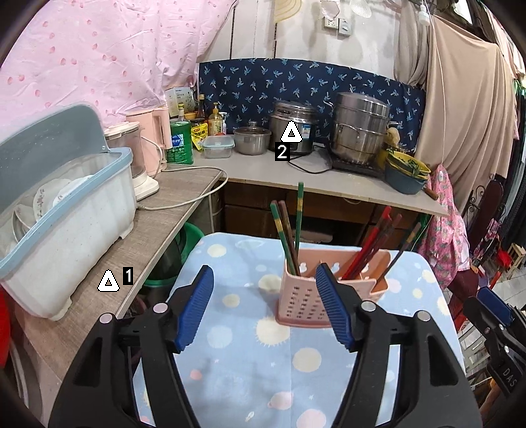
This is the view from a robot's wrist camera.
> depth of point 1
Around 29.3 cm.
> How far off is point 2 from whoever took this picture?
Around 90.0 cm.
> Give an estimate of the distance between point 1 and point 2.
Around 90.6 cm.
